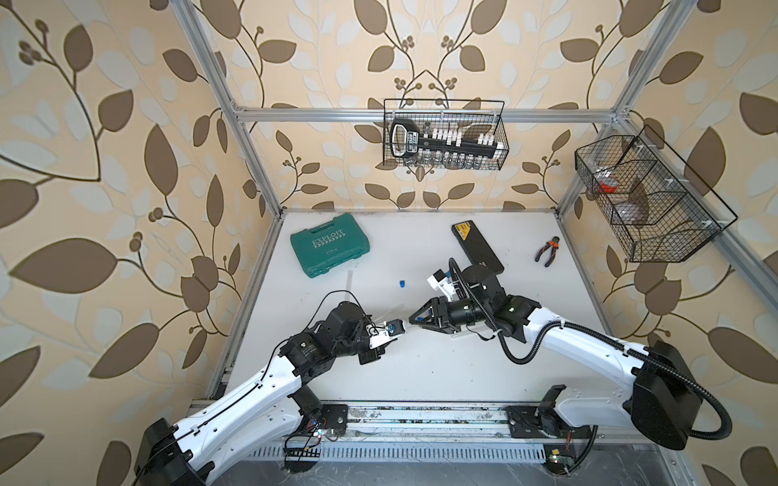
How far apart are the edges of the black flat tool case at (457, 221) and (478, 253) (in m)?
0.146
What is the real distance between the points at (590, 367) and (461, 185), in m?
0.804
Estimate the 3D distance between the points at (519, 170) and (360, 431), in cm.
98.8
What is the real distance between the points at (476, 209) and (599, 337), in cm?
82.5
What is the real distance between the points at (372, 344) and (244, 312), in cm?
57.0
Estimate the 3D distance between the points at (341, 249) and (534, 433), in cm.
75.9
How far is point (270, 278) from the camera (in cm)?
104.5
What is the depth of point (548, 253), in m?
1.087
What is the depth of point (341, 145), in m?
1.032
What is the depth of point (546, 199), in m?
1.221
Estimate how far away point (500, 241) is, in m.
1.120
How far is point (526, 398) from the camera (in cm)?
79.6
